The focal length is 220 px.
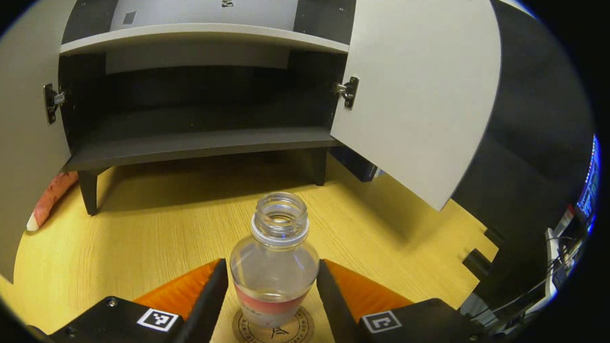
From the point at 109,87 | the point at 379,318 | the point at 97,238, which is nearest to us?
the point at 379,318

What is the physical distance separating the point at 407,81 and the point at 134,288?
1.516ft

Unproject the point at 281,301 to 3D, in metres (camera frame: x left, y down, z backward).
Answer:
(0.011, 0.087, -0.107)

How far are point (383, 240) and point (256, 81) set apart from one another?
20.14 inches

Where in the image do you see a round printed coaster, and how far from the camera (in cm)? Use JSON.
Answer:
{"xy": [275, 337], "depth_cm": 16.1}

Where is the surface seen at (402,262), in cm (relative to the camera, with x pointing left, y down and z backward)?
(-15.9, 16.1, -29.4)

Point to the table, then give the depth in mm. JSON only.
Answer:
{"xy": [146, 231], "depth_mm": 252}

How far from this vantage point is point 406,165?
0.875 feet

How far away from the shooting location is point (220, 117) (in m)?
0.408

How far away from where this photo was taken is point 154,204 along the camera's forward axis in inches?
11.97

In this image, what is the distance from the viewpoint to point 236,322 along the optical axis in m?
0.171

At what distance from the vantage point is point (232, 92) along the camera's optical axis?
0.511 m

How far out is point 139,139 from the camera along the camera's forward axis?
0.926ft

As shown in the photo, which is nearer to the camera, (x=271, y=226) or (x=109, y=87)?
(x=271, y=226)

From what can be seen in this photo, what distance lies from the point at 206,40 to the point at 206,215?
0.366 m

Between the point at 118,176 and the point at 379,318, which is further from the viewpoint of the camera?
the point at 118,176

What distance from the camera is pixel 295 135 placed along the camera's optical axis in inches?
14.94

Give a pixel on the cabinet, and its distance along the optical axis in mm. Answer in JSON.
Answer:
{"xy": [200, 143], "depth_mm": 306}

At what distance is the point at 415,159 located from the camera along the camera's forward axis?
25.4 cm

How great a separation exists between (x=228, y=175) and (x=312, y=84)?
284mm
